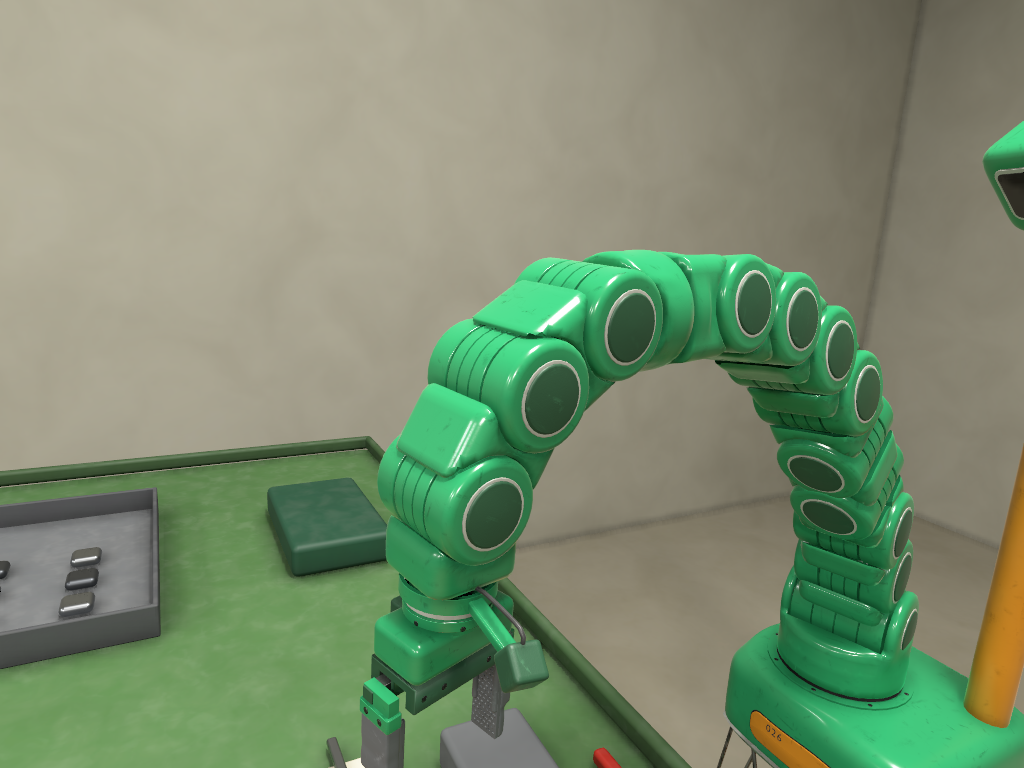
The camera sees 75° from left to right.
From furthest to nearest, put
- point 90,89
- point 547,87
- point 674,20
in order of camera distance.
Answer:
point 674,20, point 547,87, point 90,89

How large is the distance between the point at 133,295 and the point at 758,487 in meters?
3.277

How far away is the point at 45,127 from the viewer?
6.533 ft

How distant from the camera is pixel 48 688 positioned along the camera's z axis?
850 mm

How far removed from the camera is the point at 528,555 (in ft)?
10.145

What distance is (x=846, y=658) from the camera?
0.883 metres

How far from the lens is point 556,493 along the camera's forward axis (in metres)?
3.188

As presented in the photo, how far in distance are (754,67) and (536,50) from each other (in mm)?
1194

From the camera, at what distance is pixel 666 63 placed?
294.3cm

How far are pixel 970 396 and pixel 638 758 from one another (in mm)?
3550

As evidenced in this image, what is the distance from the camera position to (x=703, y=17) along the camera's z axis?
2.980 meters

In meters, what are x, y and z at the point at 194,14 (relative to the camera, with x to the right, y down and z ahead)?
(-1.001, -1.165, 2.101)

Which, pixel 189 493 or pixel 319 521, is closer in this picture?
pixel 319 521

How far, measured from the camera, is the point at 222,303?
232.3 cm

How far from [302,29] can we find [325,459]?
1.506 metres

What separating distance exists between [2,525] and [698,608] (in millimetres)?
2354

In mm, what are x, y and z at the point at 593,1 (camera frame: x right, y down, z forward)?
(333, -1560, 2718)

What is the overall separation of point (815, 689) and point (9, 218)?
94.14 inches

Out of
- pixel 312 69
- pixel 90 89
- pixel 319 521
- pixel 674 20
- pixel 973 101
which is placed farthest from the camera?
pixel 973 101

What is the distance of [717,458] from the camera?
365.0 centimetres

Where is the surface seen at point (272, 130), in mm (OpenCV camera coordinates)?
(-818, -866, 2276)

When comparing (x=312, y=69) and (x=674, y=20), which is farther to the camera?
(x=674, y=20)

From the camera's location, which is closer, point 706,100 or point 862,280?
point 706,100
